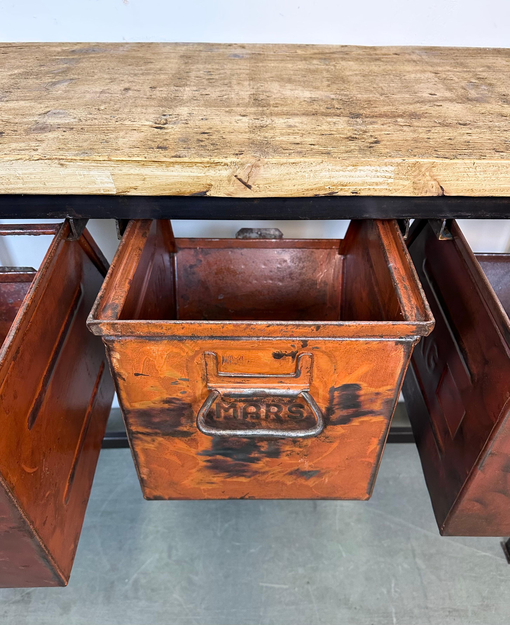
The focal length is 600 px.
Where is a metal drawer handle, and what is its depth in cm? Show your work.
Location: (261, 430)
Edge pixels: (196, 421), (323, 424)
Size in pixels = √((323 - 196)² + (424 - 421)²) = 127 px
Actual size ≈ 11.7 cm
Distance from the camera = focal length × actual size / size in pixels = 600 × 11.7 / 127 = 55.3 cm
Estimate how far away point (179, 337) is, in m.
0.52
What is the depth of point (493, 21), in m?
0.83
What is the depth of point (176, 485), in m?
0.65
